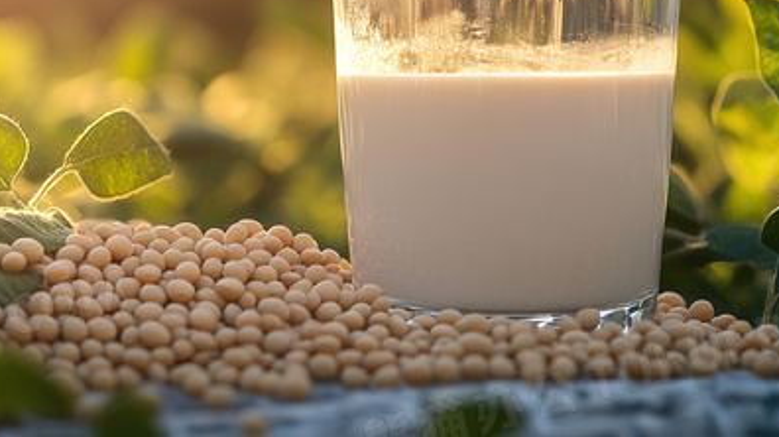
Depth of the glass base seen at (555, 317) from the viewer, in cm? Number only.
46.0
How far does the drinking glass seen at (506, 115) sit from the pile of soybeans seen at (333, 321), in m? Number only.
0.071
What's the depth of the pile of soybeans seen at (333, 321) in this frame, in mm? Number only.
434
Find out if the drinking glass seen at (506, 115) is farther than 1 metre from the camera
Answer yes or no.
no
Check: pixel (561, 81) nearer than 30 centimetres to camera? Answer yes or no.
no
